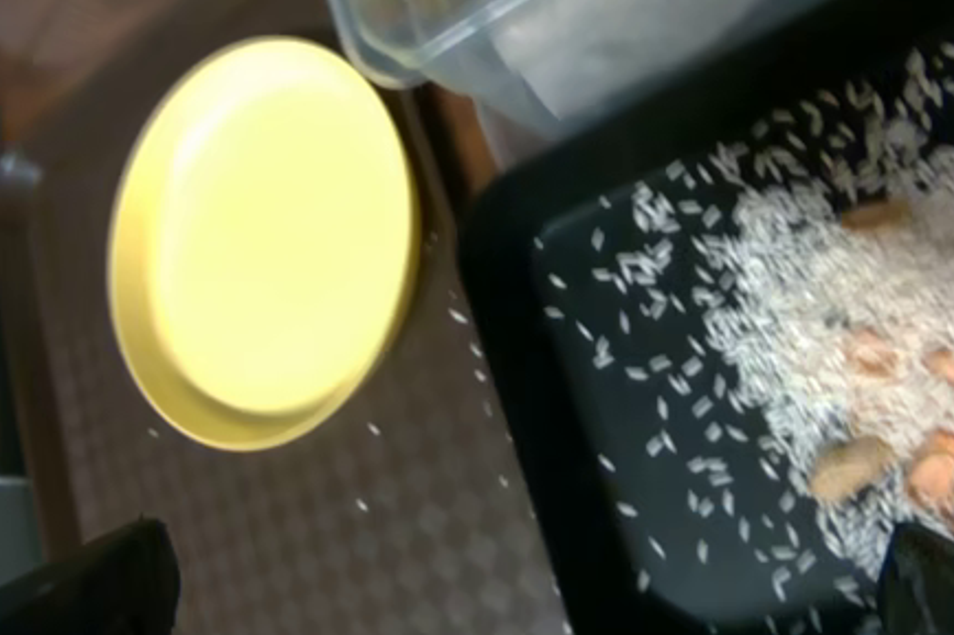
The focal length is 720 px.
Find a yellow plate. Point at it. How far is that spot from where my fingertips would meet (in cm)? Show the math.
Where the fingertips would meet: at (517, 584), depth: about 9.5 cm
Yellow plate: at (264, 229), depth: about 33.3 cm
Ahead = object depth - fingertip depth = 33.3 - 9.5 = 23.8 cm
Right of the fingertips: about -11.9 cm
Down from the fingertips: about -7.8 cm
Straight-line distance = sqrt(ahead^2 + right^2 + down^2) = sqrt(23.8^2 + (-11.9)^2 + (-7.8)^2) = 27.7 cm
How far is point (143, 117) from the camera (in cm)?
38.5
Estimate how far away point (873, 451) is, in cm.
21.6
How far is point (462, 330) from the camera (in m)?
0.29
